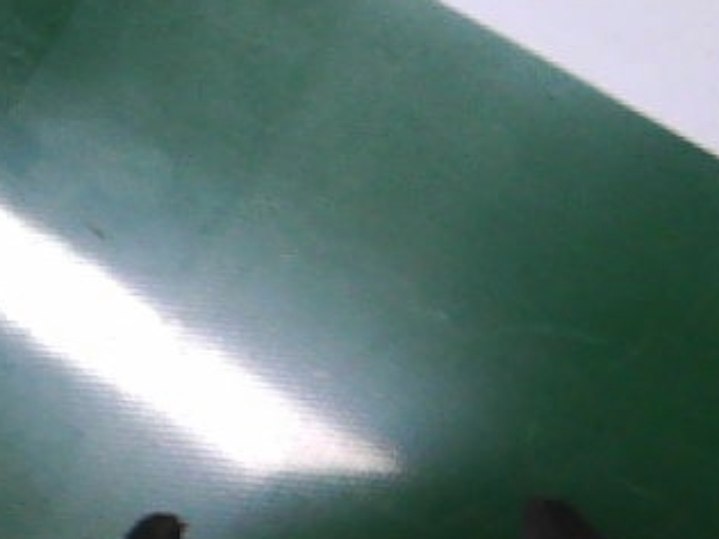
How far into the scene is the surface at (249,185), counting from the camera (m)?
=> 0.169 meters
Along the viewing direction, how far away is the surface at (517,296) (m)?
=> 0.164 meters
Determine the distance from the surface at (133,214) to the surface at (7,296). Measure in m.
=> 0.022 meters
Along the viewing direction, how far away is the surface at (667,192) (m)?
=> 0.167 meters
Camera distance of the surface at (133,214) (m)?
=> 0.168 meters
